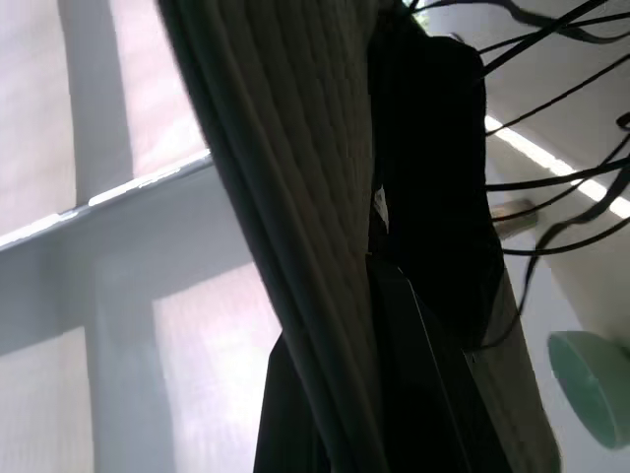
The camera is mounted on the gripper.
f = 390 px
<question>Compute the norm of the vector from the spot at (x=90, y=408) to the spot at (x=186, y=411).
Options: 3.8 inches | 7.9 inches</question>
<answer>7.9 inches</answer>
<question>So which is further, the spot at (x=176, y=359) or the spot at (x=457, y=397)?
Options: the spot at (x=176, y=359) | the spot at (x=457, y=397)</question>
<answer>the spot at (x=176, y=359)</answer>
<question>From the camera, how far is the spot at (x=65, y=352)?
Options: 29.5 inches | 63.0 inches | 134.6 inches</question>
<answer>29.5 inches</answer>
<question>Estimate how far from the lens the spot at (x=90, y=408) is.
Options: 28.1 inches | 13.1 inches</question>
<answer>28.1 inches</answer>
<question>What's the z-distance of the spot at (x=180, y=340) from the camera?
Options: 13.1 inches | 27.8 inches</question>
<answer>27.8 inches</answer>
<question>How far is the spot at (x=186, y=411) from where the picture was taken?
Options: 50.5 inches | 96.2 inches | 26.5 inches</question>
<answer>26.5 inches</answer>
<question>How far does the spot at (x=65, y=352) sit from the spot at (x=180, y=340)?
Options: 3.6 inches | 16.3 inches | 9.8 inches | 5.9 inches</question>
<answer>9.8 inches</answer>
